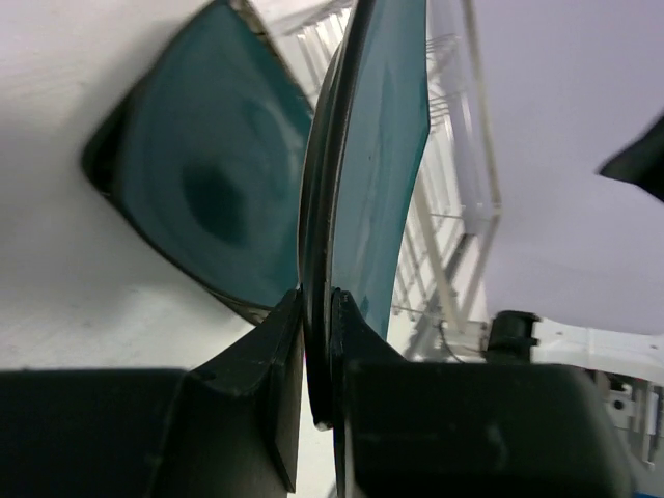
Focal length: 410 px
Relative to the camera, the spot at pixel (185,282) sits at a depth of 29.5cm.
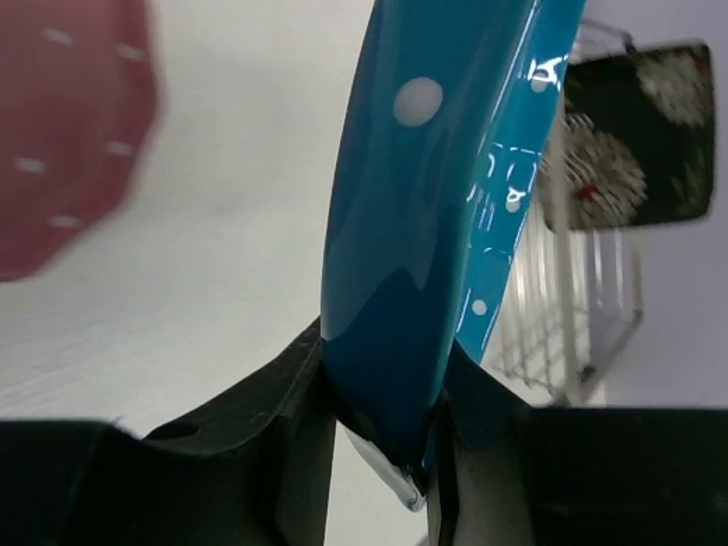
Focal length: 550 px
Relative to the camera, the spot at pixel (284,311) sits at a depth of 38.5cm.
